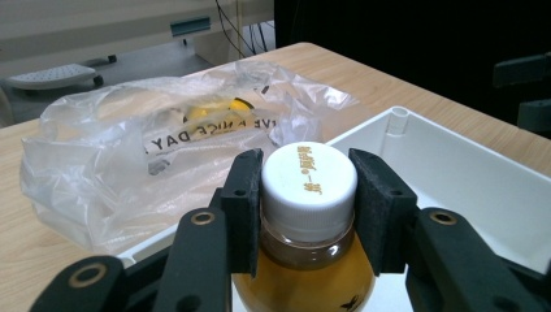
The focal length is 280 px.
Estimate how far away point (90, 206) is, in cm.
19.0
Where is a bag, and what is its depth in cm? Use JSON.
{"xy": [137, 146], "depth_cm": 28.4}
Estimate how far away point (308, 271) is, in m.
0.080
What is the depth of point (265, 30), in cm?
187.9
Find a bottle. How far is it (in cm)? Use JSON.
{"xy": [315, 272], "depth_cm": 8.0}
